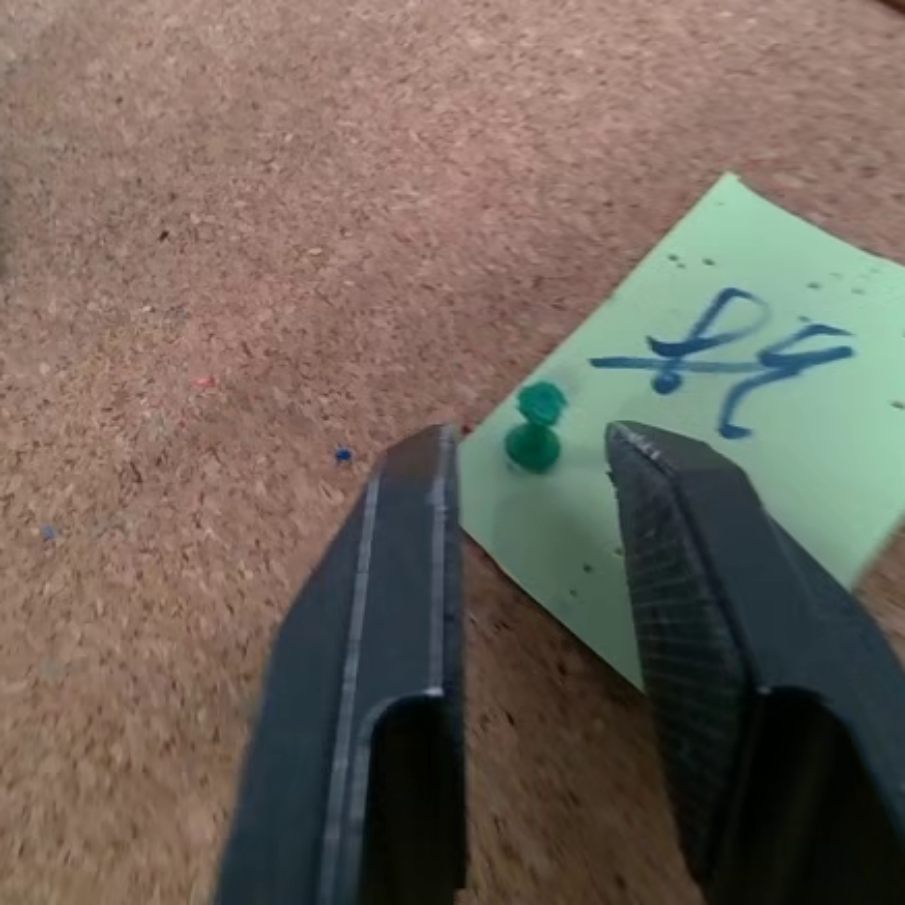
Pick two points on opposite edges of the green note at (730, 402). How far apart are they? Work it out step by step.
True span ≈ 5.1 cm
Endpoints: (614, 293), (882, 544)
Apparent span = √((882 − 614)² + (544 − 293)²) = 367 px
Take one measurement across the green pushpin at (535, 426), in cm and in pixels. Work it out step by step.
True span ≈ 1.3 cm
Endpoints: (530, 470), (541, 381)
Apparent span = √((541 − 530)² + (470 − 381)²) = 90 px
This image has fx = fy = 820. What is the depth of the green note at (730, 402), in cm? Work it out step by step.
Distance from the camera = focal length × true span / apparent span = 820 × 5.1 / 367 = 11.4 cm
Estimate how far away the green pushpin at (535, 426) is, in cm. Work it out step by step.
Distance from the camera = focal length × true span / apparent span = 820 × 1.3 / 90 = 11.8 cm
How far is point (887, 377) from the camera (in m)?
0.113
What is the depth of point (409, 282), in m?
0.133
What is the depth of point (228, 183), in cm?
14.9
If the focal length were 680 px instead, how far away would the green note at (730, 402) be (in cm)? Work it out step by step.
Distance from the camera = focal length × true span / apparent span = 680 × 5.1 / 367 = 9.4 cm
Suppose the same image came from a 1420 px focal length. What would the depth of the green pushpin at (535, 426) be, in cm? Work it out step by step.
Distance from the camera = focal length × true span / apparent span = 1420 × 1.3 / 90 = 20.5 cm
